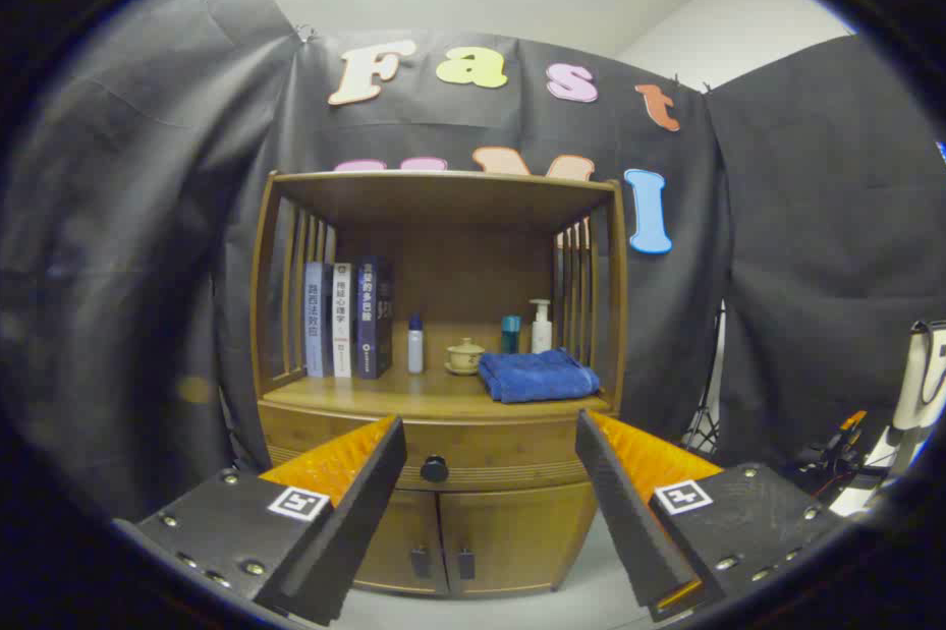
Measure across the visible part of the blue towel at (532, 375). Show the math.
True size ≈ 18.1 cm
Edges: (483, 379), (594, 372)
Apparent size = √((594 - 483)² + (379 - 372)²) = 111 px
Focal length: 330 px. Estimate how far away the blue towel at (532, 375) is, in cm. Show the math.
Depth = focal length × true size / apparent size = 330 × 18.1 / 111 = 53.8 cm
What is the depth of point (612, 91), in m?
0.938
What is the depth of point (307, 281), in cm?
57.1
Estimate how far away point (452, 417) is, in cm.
42.9
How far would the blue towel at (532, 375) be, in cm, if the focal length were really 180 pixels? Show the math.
Depth = focal length × true size / apparent size = 180 × 18.1 / 111 = 29.4 cm
